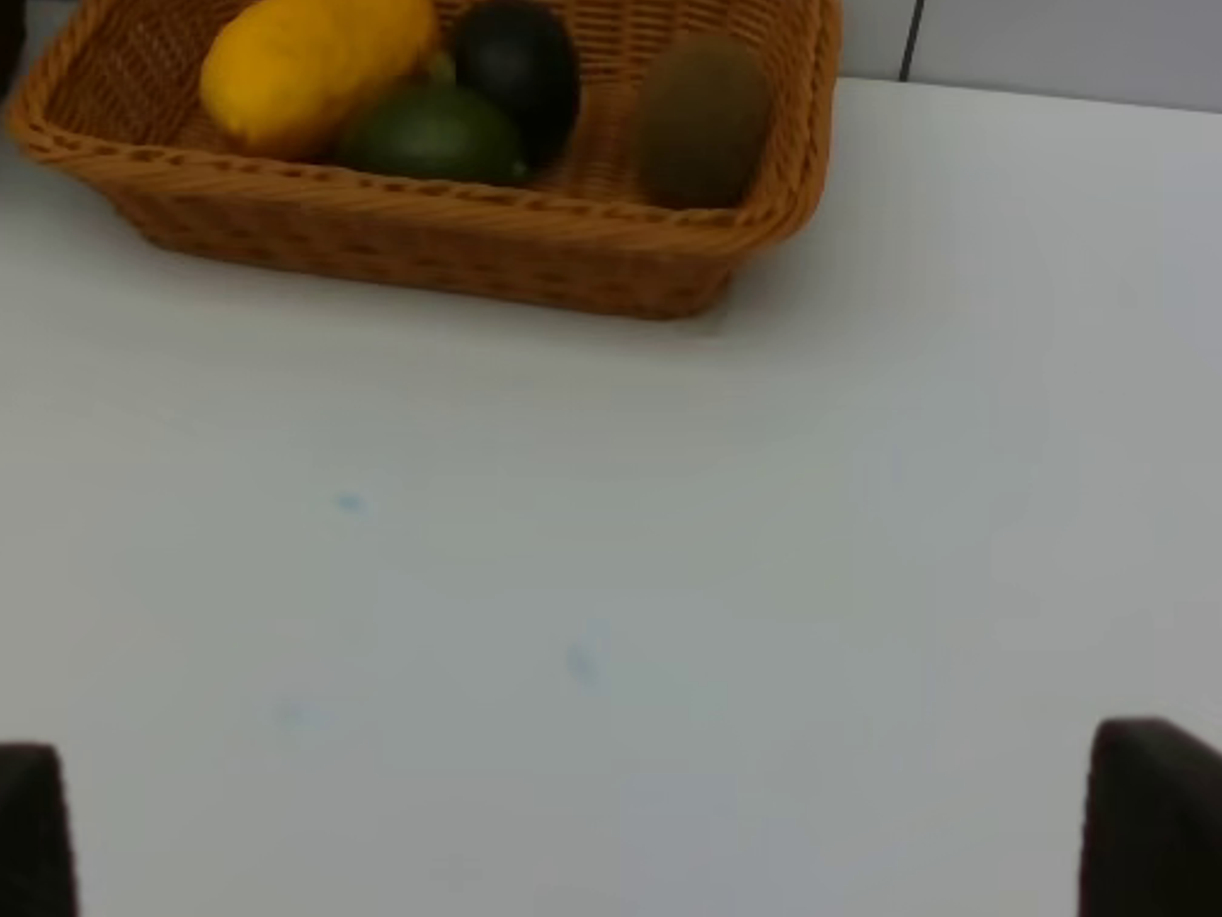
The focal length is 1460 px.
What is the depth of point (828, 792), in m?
0.417
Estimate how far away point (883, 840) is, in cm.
40.6
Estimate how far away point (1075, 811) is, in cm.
41.3
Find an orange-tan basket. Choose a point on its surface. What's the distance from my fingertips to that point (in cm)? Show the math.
Where the fingertips would meet: at (590, 811), depth ~ 12.0 cm
Orange-tan basket: at (459, 246), depth ~ 52.9 cm
Ahead = object depth - fingertip depth = 52.9 - 12.0 = 40.9 cm
Right of the fingertips ~ -3.1 cm
Down from the fingertips ~ -10.0 cm
Straight-line distance = sqrt(ahead**2 + right**2 + down**2) = sqrt(40.9**2 + (-3.1)**2 + (-10.0)**2) = 42.2 cm
